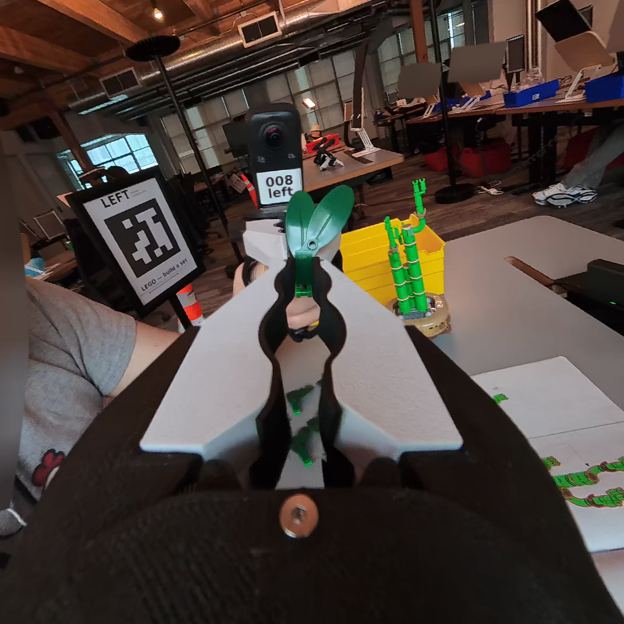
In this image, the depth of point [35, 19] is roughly 3860 millimetres.
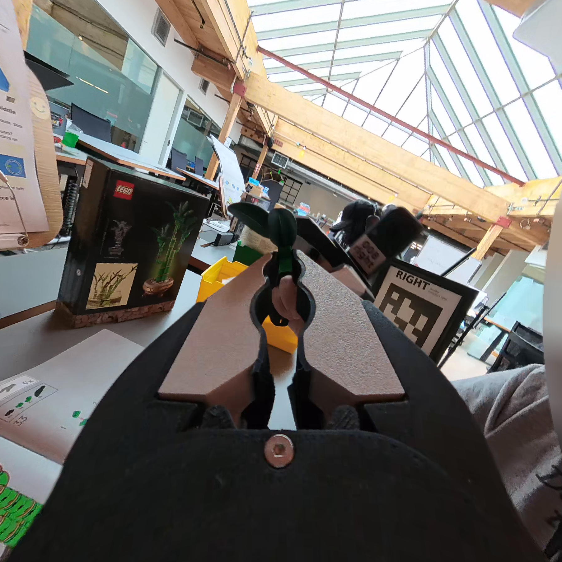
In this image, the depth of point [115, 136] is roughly 4945 millimetres.
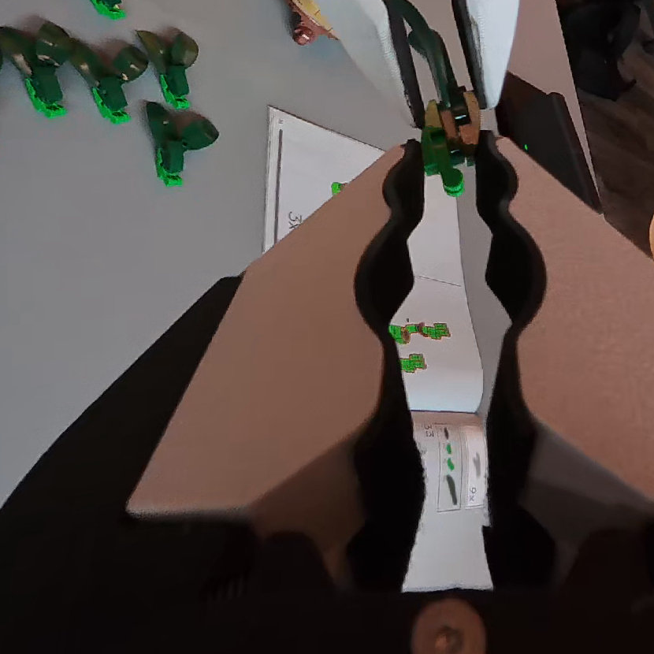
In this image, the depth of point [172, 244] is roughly 367 millimetres.
